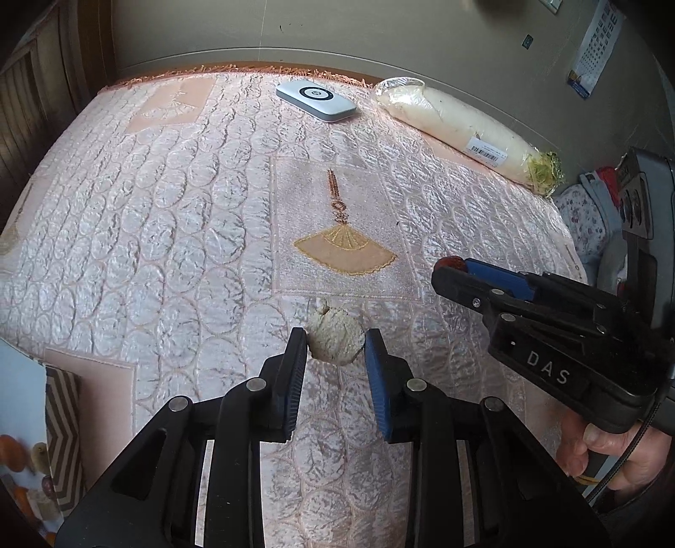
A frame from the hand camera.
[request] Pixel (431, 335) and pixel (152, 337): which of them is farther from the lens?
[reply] pixel (431, 335)
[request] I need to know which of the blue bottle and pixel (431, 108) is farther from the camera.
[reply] not in the image
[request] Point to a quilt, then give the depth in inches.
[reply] (169, 211), 6.7 inches
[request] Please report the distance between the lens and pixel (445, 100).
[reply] 9.9 inches
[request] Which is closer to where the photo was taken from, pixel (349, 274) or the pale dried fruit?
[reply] the pale dried fruit
